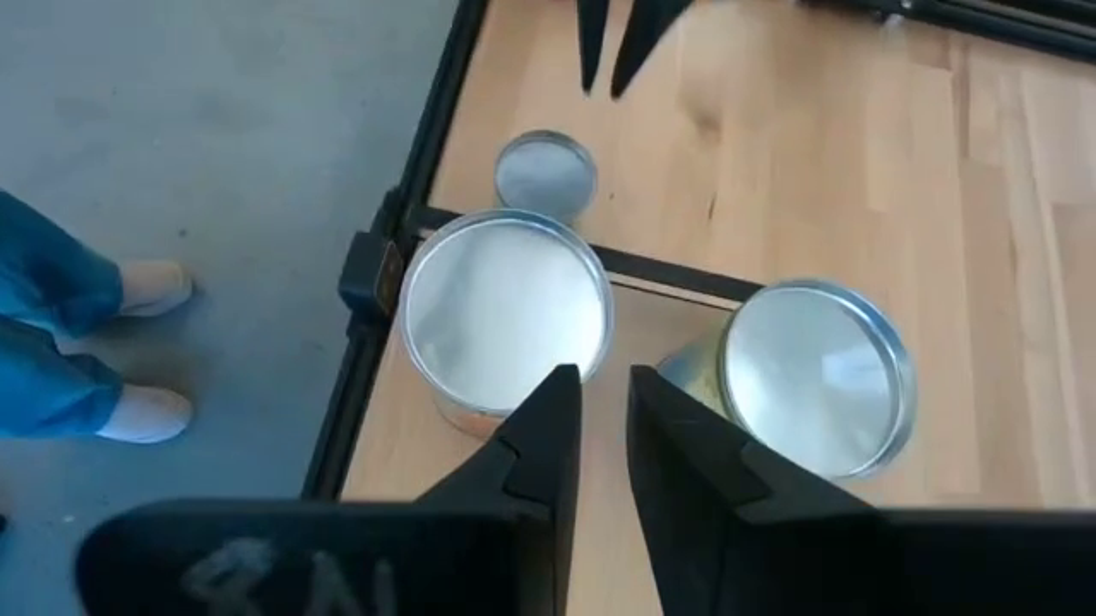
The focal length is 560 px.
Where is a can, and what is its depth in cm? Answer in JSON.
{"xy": [507, 291], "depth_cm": 18.5}
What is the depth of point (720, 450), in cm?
7.4
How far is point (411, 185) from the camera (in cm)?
45.8
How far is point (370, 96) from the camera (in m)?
1.42
